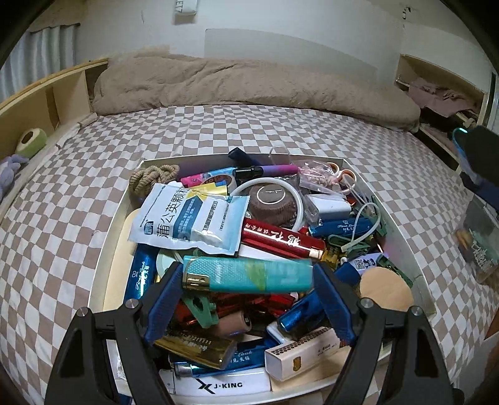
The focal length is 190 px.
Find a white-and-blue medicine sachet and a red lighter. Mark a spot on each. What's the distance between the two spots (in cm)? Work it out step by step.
White-and-blue medicine sachet: at (190, 218), depth ≈ 14.4 cm
Red lighter: at (281, 240), depth ≈ 14.8 cm
Gap across the image ≈ 7.2 cm
Depth gap = 14.8 − 14.4 = 0.4 cm
Total distance = √(gap across the image² + depth gap²) = √(7.2² + 0.4²) = 7.2 cm
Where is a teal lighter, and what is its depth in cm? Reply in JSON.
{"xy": [243, 276], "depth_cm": 10.4}
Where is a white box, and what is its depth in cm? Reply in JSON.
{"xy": [106, 249], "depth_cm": 13.9}
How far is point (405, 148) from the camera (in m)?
0.67
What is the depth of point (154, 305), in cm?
7.1
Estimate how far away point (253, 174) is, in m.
0.22
